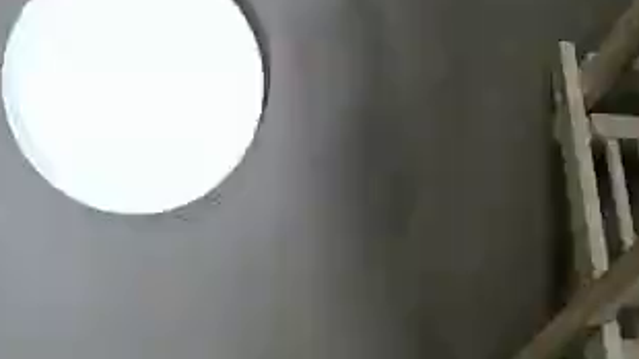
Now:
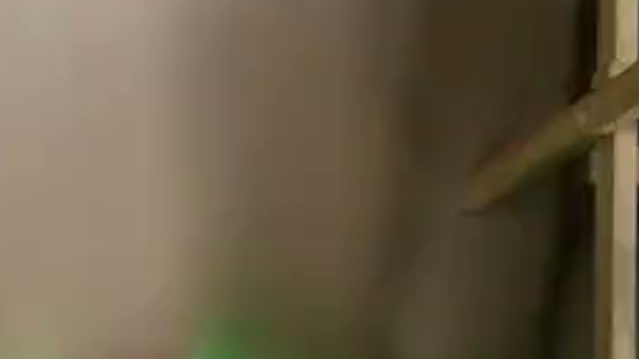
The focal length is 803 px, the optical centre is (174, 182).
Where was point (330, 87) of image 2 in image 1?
[356, 308]
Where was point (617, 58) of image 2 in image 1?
[595, 267]
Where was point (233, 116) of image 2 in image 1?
[274, 331]
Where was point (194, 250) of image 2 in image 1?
out of view
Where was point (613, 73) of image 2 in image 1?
[596, 276]
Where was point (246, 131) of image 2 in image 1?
[283, 344]
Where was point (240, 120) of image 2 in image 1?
[279, 335]
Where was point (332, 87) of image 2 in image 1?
[358, 308]
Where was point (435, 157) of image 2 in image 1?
out of view
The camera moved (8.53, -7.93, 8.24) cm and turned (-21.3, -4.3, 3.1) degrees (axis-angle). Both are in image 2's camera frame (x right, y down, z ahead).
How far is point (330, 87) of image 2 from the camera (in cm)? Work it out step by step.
In image 1: (356, 308)
Lens distortion: small
Without the rotation = (356, 308) rotated by (21.3, 4.3, -3.1) degrees = (423, -7)
Shift in y = -7 - 87 = -94 px
Pixels from centre = -7 - 182 = -189 px
Depth = (focal length * move down - pixels from centre * move ahead) / shift = (803 * (-7.93) - (-189) * 8.24) / (-94) = (-6367.79 - (-1557.36)) / (-94) = -4810.43 / (-94) = 51.2 cm
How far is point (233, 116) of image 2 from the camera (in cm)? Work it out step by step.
In image 1: (274, 331)
Lens distortion: small
Without the rotation = (274, 331) rotated by (21.3, 4.3, -3.1) degrees = (337, 22)
Shift in x = 337 - 233 = 104 px
Pixels from centre = 337 - 174 = 163 px
Depth = (focal length * move right - pixels from centre * move ahead) / shift = (803 * 8.53 - 163 * 8.24) / 104 = (6849.59 - 1343.12) / 104 = 5506.47 / 104 = 52.9 cm
